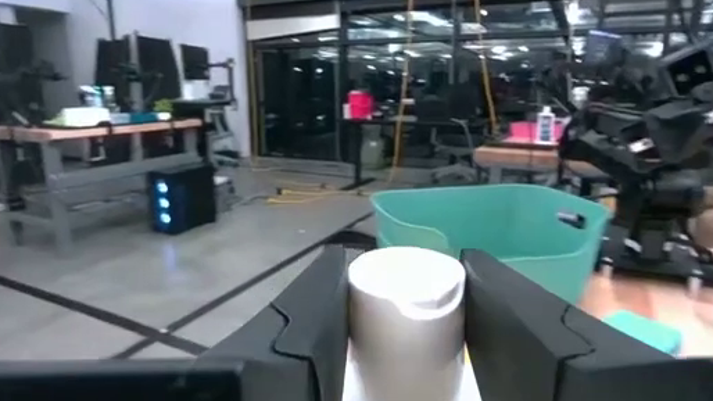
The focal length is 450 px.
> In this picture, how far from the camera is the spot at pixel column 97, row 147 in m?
3.4 m
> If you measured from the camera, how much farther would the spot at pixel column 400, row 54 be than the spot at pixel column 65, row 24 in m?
1.0 m
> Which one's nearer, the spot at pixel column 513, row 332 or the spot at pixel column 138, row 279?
the spot at pixel column 513, row 332
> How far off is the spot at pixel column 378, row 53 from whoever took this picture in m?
5.1 m
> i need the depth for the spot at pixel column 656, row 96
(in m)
0.5 m
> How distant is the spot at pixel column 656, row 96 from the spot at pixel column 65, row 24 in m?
4.7 m
